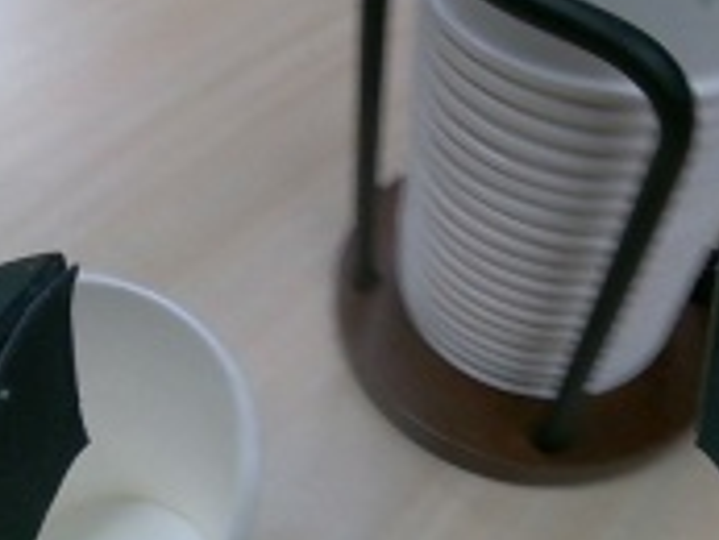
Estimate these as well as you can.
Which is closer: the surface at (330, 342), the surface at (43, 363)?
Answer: The surface at (43, 363).
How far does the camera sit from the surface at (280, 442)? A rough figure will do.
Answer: 9 in.
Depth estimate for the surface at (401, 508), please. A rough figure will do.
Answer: 9 in.
